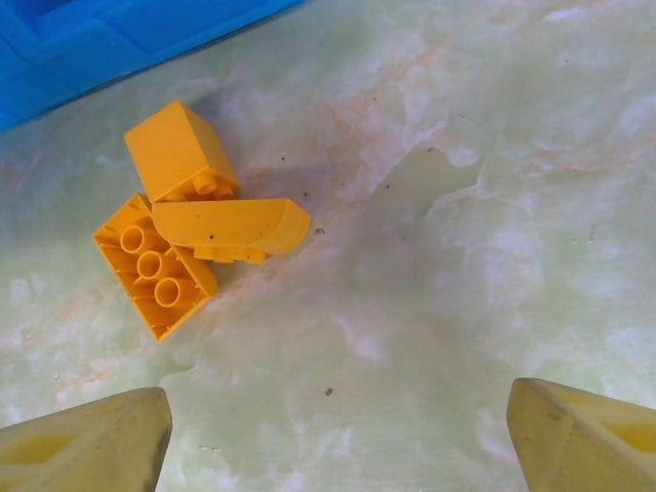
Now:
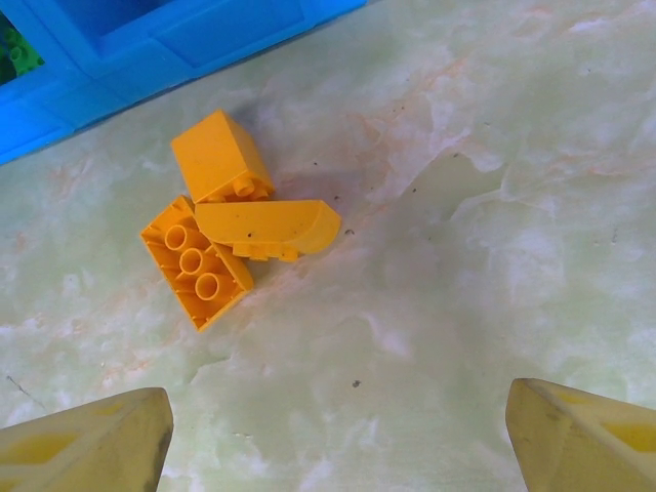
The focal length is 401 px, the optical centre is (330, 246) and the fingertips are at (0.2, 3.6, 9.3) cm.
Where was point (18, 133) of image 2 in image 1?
out of view
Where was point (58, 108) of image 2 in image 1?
out of view
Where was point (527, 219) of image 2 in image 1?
[504, 217]
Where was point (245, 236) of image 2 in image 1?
[207, 238]
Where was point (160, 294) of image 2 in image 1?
[118, 299]
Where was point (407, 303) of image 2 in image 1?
[381, 306]
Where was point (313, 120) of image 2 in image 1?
[280, 111]
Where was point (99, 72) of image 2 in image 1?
[40, 56]
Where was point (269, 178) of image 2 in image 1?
[233, 174]
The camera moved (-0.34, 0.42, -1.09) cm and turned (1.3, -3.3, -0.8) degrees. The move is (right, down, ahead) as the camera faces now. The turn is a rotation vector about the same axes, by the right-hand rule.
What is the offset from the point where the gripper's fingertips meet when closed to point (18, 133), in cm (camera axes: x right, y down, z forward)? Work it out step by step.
Match in image 1: out of view, so can't triangulate
Depth by eye ≈ 22.8 cm
Right of the camera ≈ -18.0 cm
Down from the camera ≈ -6.5 cm
From the fingertips = (right, down, depth) - fingertips = (-18.0, -6.5, 22.8) - (0.2, 3.6, 9.3) = (-18.2, -10.1, 13.5) cm
Between the fingers? no
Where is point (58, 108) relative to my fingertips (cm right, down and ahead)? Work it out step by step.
Match in image 1: out of view, so can't triangulate
Depth by eye ≈ 21.5 cm
Right of the camera ≈ -14.8 cm
Down from the camera ≈ -7.5 cm
From the fingertips = (right, down, depth) - fingertips = (-14.8, -7.5, 21.5) - (0.2, 3.6, 9.3) = (-15.0, -11.1, 12.2) cm
Between the fingers? no
